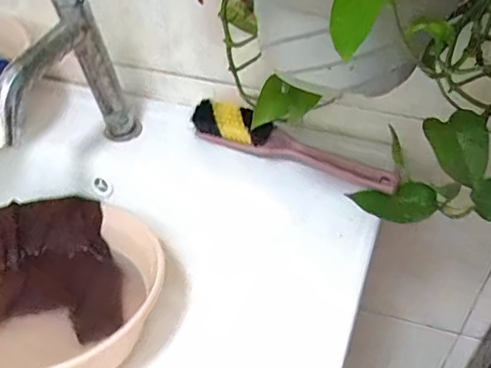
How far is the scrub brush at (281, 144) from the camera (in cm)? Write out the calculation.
Opposite edges: (193, 112), (399, 181)
Physical size across the view ~ 21.7 cm
Size in the image = sqrt((399 - 193)**2 + (181 - 112)**2) = 217 px
Focal length ~ 510 px
Depth = focal length * physical size / size in the image = 510 * 21.7 / 217 = 51.0 cm
